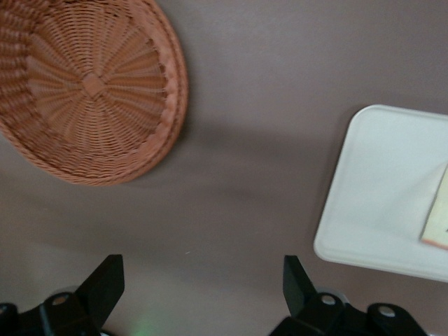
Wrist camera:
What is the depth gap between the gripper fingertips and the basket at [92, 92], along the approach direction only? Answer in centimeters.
26.9 centimeters in the pointing direction.
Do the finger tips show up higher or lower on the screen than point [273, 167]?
In the picture, the finger tips appear lower than point [273, 167].
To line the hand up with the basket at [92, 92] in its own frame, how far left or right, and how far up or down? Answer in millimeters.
Move the gripper 188 millimeters to the left and 130 millimeters up.
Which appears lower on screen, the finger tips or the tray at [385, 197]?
The finger tips are lower in the shot.
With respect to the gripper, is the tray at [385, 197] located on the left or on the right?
For the tray at [385, 197], it's right.
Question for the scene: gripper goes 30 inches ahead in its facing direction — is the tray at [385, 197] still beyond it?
No
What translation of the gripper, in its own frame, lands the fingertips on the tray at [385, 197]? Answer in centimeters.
Measured from the fingertips in gripper coordinates, the tray at [385, 197] lies 26.8 centimeters to the right, 3.3 centimeters down and 26.5 centimeters forward.
